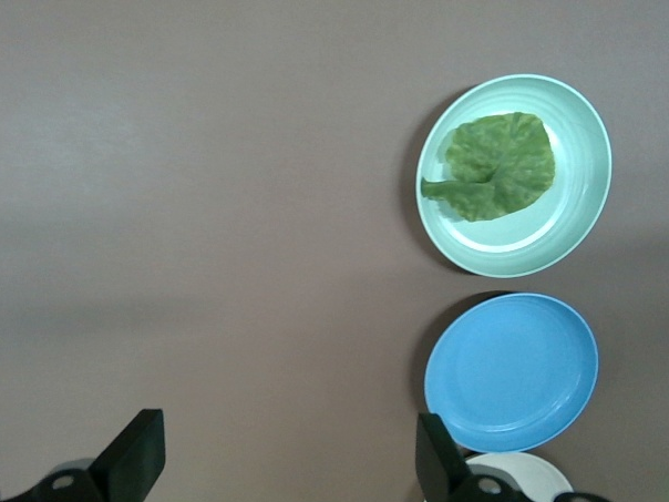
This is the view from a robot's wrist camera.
<question>In the gripper's frame of reference, is the lettuce @ (493, 166) up or down from the jaws' axis, and how much in m? Positive means down.</question>
<answer>-0.143</answer>
<question>lateral offset of the lettuce @ (493, 166) from the gripper fingers in m? Positive means left.</question>
<answer>-0.187</answer>
<question>Tell me the along-axis distance from the gripper's tips to the lettuce @ (493, 166). [m]</question>
<answer>0.281</answer>
<question>How far does the TCP still need to travel forward to reach the level of the mint plate @ (580, 212) in m?</question>
<answer>0.291</answer>
<question>Operator check: the mint plate @ (580, 212) left or right of TCP?</question>
<answer>right</answer>
<question>Which vertical adjustment, up or down in the camera picture, aims the jaws straight at the mint plate @ (580, 212)?</question>
<answer>up</answer>
